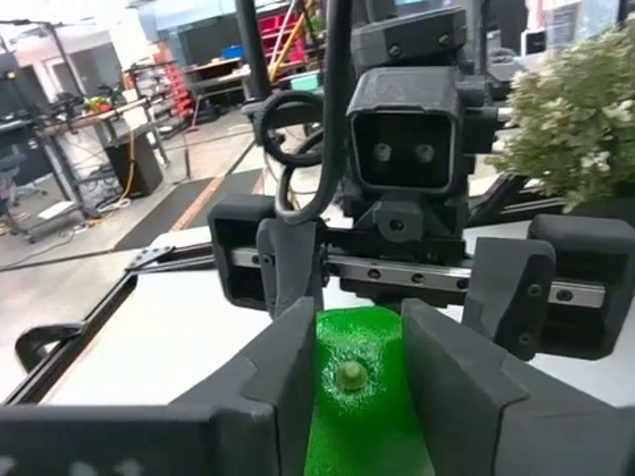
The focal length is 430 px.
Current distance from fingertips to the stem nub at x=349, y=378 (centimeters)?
The gap is 1.8 centimeters.
